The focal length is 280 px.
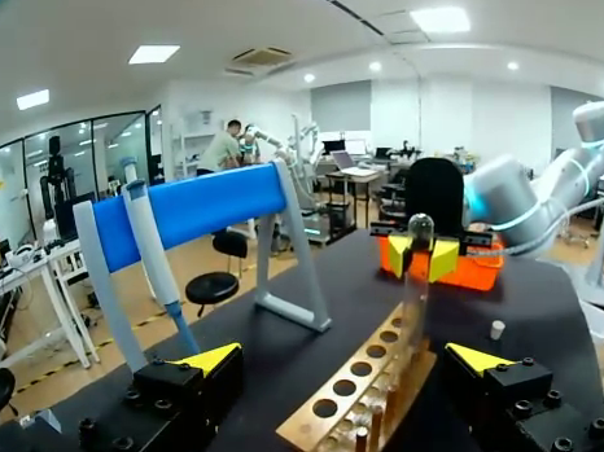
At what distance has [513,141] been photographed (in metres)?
3.699

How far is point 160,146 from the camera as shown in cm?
489.1

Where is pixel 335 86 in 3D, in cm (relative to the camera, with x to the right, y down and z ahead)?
(65.8, -324.3, 574.8)

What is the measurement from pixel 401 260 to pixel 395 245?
20 mm

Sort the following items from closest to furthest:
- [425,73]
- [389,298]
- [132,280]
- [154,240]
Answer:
[154,240], [389,298], [132,280], [425,73]

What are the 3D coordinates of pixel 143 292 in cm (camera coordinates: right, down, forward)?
(-149.3, 56.7, 219.9)

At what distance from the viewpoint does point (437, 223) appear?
0.918 ft

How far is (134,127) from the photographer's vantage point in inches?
188.09

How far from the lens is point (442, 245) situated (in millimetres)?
208

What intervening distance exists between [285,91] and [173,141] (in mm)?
2851

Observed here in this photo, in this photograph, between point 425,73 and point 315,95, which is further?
point 315,95

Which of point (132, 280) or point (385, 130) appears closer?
point (132, 280)

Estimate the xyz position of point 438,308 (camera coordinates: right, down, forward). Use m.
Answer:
(0.251, 0.153, 0.449)

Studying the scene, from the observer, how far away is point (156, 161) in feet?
16.872

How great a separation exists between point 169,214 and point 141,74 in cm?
466.8

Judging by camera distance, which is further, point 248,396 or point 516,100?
point 516,100

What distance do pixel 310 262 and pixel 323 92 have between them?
6422 millimetres

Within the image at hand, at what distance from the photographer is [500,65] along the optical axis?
2933 millimetres

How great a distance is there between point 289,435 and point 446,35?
4082 millimetres

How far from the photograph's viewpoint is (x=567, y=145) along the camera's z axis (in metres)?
3.031

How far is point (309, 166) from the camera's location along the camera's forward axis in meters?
3.186

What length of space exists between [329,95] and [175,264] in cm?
504.5

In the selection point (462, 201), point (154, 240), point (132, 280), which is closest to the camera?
point (154, 240)
